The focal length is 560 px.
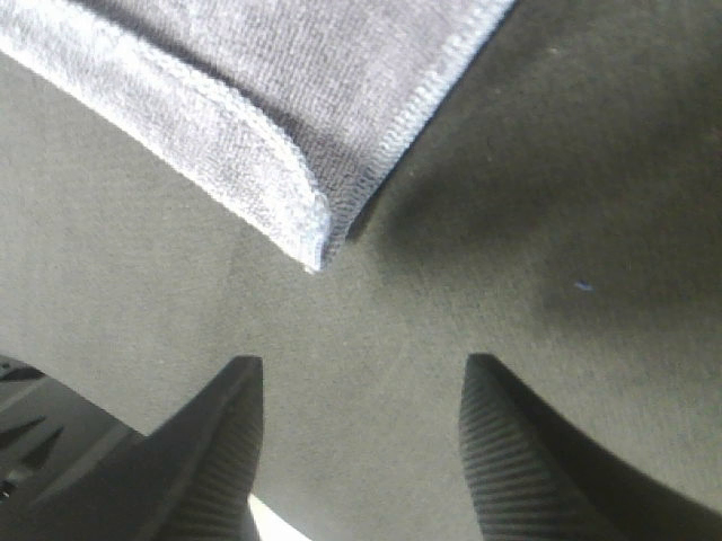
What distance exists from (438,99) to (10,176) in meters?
0.151

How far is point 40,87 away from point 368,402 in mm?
143

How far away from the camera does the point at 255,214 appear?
165 millimetres

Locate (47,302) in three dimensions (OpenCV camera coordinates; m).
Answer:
(-0.127, 0.021, 0.231)

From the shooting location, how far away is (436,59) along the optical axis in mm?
121

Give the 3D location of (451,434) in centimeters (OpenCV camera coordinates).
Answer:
(3.1, 6.3, 19.4)

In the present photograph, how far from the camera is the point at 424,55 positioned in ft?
0.400

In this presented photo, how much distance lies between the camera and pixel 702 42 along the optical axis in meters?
0.103

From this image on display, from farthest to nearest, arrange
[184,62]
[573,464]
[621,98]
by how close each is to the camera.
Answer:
[184,62]
[621,98]
[573,464]

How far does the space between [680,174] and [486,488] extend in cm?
7.5

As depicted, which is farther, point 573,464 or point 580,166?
point 580,166

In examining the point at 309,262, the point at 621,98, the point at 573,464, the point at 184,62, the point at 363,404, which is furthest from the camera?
the point at 363,404

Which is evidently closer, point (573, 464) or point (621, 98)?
point (573, 464)

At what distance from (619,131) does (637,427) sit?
0.302 feet

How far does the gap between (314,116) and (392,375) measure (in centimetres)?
9.0

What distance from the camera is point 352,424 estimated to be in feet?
0.686

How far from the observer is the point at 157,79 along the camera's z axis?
0.489 feet

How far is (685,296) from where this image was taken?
0.135 metres

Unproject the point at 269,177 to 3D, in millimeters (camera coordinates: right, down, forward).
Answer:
(-25, -20, 155)

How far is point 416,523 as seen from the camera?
0.234 metres

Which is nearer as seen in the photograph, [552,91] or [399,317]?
[552,91]

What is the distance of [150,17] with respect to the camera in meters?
0.139

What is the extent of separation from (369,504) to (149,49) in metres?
0.191
